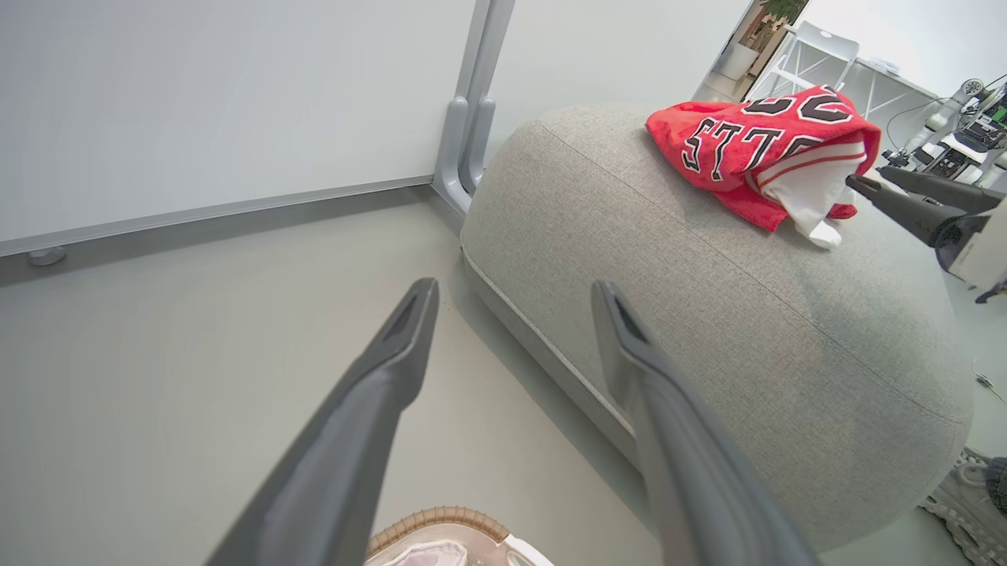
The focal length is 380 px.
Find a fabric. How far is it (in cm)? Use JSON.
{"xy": [771, 152], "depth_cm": 31.6}
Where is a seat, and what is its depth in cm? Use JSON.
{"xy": [840, 48], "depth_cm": 273.2}
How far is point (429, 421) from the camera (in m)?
0.49
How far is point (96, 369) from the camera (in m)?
0.41
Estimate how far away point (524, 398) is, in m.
0.56
